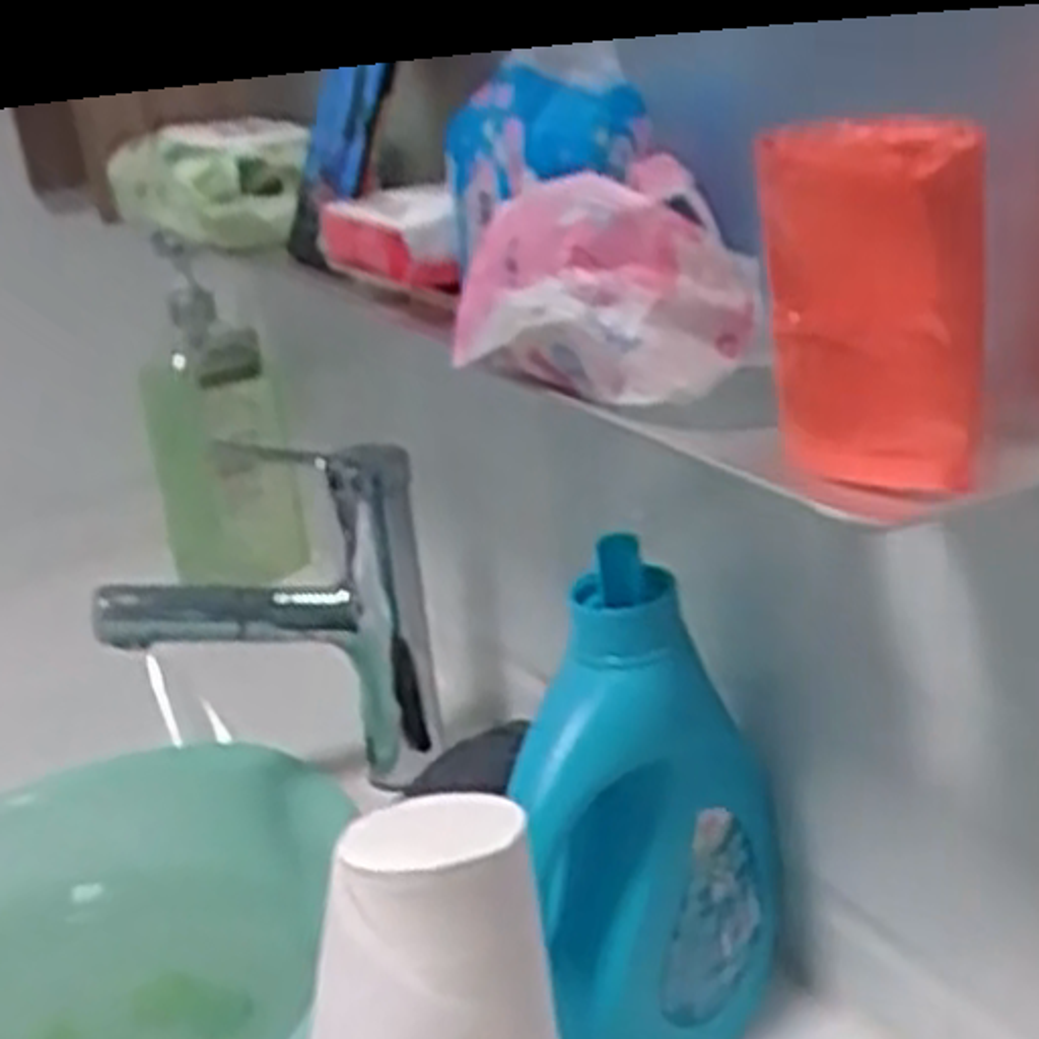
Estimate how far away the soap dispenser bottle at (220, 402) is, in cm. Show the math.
Edge pixels: (170, 234), (241, 584)
Physical size ≈ 26.5 cm
Apparent size = √((241 − 170)² + (584 − 234)²) = 357 px
Focal length ≈ 1500 px
Depth = focal length × physical size ÷ apparent size = 1500 × 26.5 ÷ 357 = 111.3 cm
